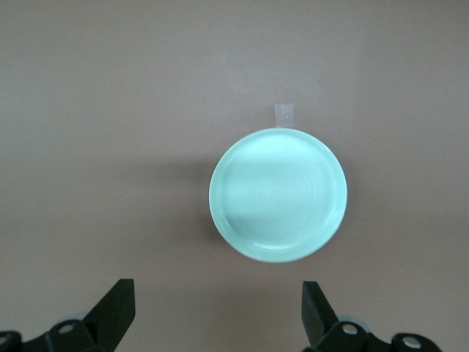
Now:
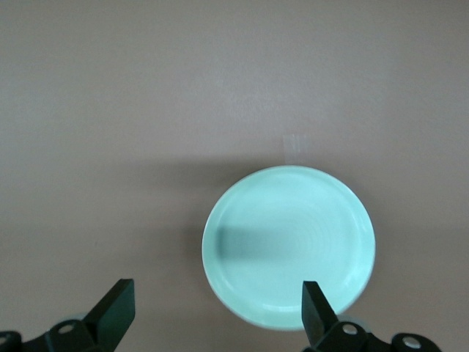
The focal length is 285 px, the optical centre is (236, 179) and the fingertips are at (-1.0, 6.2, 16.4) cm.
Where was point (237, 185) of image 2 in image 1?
[236, 146]
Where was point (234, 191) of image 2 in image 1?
[234, 150]
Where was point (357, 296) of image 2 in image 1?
[334, 232]
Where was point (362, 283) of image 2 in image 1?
[337, 223]
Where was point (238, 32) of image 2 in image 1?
[238, 20]
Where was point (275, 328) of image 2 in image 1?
[268, 261]
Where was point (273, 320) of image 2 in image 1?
[266, 255]
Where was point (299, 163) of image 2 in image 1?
[287, 126]
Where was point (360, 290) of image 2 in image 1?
[336, 228]
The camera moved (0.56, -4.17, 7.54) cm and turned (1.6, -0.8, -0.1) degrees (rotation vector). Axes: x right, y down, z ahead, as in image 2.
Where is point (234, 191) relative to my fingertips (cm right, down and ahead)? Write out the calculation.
Match in image 1: (234, 150)
Lens distortion: small
Corrected for the turn = (234, 150) rotated by (-1.6, 0.8, 0.1) degrees = (238, 158)
Disparity in y = 158 − 191 = -33 px
Pixels from centre = 158 − 179 = -21 px
Depth = (focal length × move down − pixels from centre × move ahead) / disparity = (285 × (-4.17) − (-21) × 7.54) / (-33) = (-1188.45 − (-158.34)) / (-33) = -1030.11 / (-33) = 31.2 cm
Right of the camera = (x − centre x) × depth / focal length = (234 − 236) × 31.2 / 285 = -0.2 cm
Down from the camera = (y − centre y) × depth / focal length = (191 − 179) × 31.2 / 285 = 1.3 cm
From the fingertips = (right, down, depth) − fingertips = (-0.2, 1.3, 31.2) − (-1.0, 6.2, 16.4) = (0.8, -4.9, 14.8) cm
Between the fingers? no
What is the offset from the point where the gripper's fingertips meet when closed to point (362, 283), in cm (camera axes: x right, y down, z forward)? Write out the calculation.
Match in image 1: (337, 223)
Lens distortion: small
Corrected for the turn = (337, 223) rotated by (-1.6, 0.8, 0.1) degrees = (342, 232)
Disparity in y = 232 − 283 = -51 px
Pixels from centre = 232 − 179 = 53 px
Depth = (focal length × move down − pixels from centre × move ahead) / disparity = (285 × (-4.17) − 53 × 7.54) / (-51) = (-1188.45 − 399.62) / (-51) = -1588.07 / (-51) = 31.1 cm
Right of the camera ≈ 13.9 cm
Down from the camera ≈ 11.5 cm
From the fingertips = (right, down, depth) − fingertips = (13.9, 11.5, 31.1) − (-1.0, 6.2, 16.4) = (14.9, 5.3, 14.7) cm
Between the fingers? no
